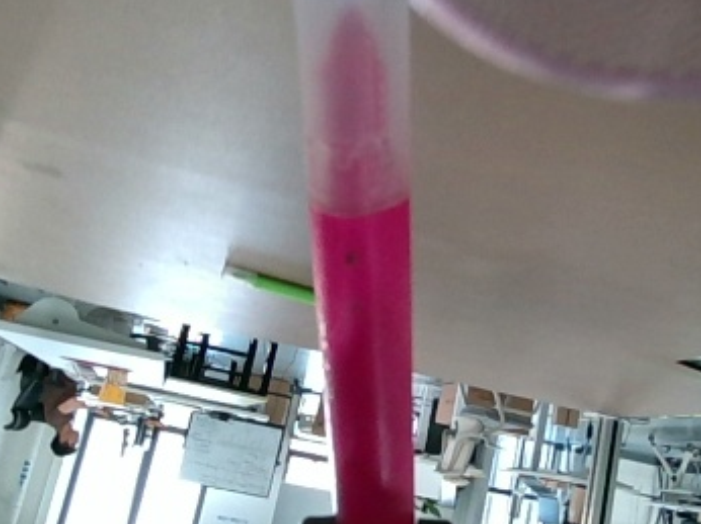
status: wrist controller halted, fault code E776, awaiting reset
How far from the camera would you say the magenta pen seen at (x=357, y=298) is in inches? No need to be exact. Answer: 5
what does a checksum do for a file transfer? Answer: It lets the receiver check whether the data was corrupted along the way.
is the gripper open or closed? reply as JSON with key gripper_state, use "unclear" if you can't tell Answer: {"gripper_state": "unclear"}
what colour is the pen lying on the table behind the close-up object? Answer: It's bright green.
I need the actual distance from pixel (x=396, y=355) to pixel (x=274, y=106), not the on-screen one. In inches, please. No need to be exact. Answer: 13
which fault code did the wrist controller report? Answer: E776
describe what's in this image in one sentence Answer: An upside-down view of a bright office or lab, with a pink marker-like object held close to the camera, a pale tabletop with a green pen on it, and a person, a whiteboard and shelving in the background.
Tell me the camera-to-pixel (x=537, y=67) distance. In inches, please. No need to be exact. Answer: 6
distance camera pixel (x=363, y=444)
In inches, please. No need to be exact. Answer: 5
